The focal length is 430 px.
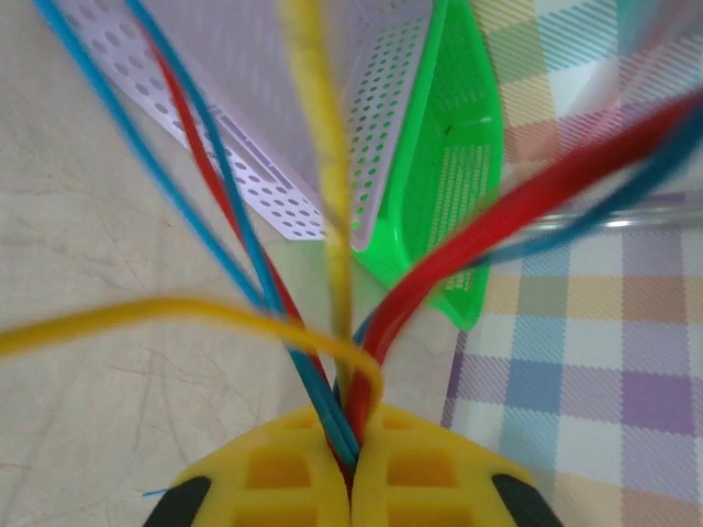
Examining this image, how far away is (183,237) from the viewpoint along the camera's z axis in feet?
1.01

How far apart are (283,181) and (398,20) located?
1.070 feet

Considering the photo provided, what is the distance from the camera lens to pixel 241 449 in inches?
2.80

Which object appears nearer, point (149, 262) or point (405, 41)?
point (149, 262)

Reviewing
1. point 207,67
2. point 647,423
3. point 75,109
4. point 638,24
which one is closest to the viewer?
point 75,109

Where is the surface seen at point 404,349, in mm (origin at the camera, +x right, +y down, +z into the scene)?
(82, 117, 595)

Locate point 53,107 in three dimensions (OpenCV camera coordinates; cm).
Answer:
(-16.3, -8.8, 23.8)

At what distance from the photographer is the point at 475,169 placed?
0.65 m

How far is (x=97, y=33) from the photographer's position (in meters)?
0.23

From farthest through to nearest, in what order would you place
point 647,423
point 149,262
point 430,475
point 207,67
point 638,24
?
point 647,423
point 638,24
point 207,67
point 149,262
point 430,475

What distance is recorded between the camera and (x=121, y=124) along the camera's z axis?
0.861 feet

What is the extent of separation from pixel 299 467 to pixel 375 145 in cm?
36.9

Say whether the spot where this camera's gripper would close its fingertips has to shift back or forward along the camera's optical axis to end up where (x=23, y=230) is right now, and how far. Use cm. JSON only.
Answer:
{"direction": "forward", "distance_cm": 13.3}

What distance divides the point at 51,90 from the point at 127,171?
58mm

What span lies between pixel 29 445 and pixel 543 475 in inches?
27.38

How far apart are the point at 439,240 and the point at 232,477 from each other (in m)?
0.58

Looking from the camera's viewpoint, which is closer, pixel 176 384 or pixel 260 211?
pixel 176 384

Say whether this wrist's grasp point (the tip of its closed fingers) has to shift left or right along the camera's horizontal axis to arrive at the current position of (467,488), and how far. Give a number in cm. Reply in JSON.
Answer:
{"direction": "right", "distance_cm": 1.6}

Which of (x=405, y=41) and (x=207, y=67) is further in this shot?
(x=405, y=41)

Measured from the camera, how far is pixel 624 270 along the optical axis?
0.77 metres

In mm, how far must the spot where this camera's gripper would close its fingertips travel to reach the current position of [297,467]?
24

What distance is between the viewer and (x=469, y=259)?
0.06 m

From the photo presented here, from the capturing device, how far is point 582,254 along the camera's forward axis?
2.712 feet

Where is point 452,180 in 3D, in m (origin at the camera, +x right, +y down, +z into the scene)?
(0.162, -0.129, 0.657)

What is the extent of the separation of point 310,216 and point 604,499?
625mm

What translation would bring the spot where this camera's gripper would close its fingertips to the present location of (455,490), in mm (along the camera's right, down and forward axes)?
(15, -4, -33)

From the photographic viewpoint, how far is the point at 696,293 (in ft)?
2.29
